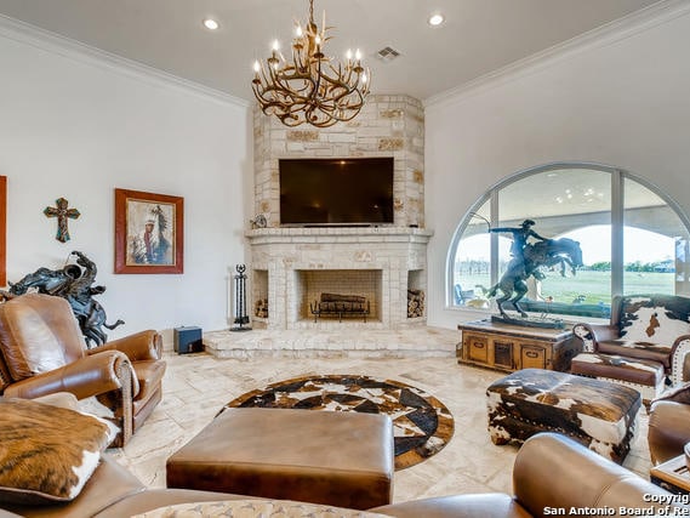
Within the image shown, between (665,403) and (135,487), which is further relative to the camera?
(665,403)

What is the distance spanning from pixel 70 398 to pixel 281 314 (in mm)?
3635

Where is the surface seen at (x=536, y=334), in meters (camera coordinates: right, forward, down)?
(1.99, 3.48, 0.78)

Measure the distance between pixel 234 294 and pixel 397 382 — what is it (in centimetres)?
308

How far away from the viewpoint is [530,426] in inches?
82.0

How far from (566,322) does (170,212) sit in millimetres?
5245

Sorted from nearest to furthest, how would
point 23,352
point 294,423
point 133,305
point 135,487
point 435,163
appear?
point 135,487 → point 294,423 → point 23,352 → point 133,305 → point 435,163

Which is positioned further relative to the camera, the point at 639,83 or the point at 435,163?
the point at 435,163

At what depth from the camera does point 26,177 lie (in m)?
3.68

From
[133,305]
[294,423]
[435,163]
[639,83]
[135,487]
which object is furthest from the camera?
[435,163]

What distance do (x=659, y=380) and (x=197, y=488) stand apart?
329cm

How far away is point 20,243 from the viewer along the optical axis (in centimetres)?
365

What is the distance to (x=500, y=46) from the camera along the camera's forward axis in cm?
399

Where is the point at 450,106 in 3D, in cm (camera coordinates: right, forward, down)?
(161, 512, -233)

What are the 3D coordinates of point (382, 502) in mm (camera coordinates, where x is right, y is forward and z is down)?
(134, 1190, 860)

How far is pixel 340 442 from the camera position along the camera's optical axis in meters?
1.42

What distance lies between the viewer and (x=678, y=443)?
154cm

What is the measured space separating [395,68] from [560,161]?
2.41 metres

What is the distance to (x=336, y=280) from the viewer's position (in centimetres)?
569

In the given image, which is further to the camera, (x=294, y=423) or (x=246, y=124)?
(x=246, y=124)

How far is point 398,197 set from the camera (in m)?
5.20

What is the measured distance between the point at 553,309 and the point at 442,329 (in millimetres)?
1496

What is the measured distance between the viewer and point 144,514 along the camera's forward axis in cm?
58
